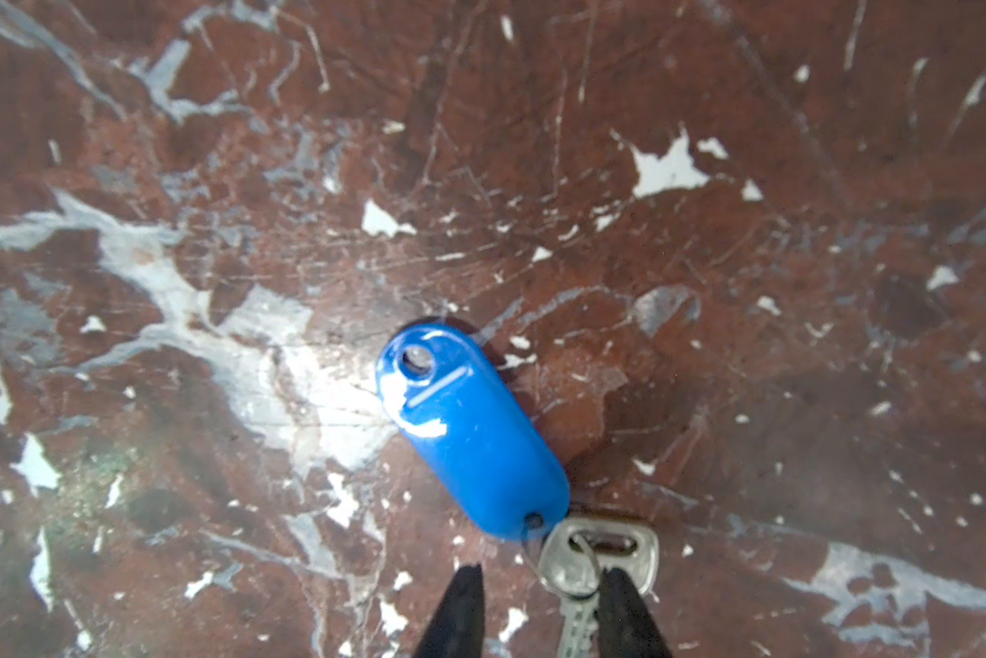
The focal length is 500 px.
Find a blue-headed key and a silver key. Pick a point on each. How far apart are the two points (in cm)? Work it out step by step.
Blue-headed key: pixel (446, 400), depth ≈ 9.4 cm
Silver key: pixel (620, 539), depth ≈ 10.6 cm
Gap in the image plane ≈ 4.6 cm
Depth gap = 10.6 - 9.4 = 1.2 cm
Straight-line distance = √(gap in the image plane² + depth gap²) = √(4.6² + 1.2²) = 4.8 cm
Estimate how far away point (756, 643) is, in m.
0.12
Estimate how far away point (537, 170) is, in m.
0.09
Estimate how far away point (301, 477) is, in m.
0.11
